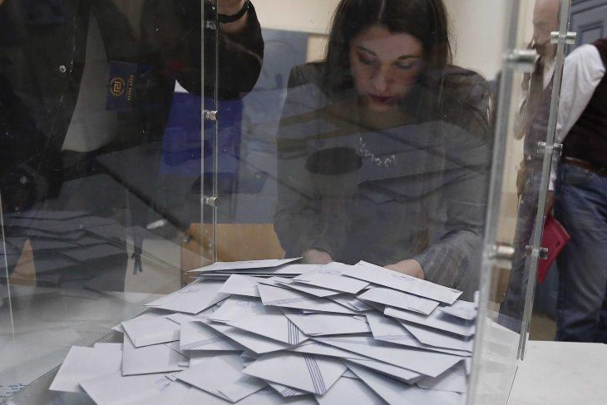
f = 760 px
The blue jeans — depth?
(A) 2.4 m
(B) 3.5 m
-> (A) 2.4 m
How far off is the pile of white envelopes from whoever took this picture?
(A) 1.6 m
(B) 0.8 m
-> (B) 0.8 m
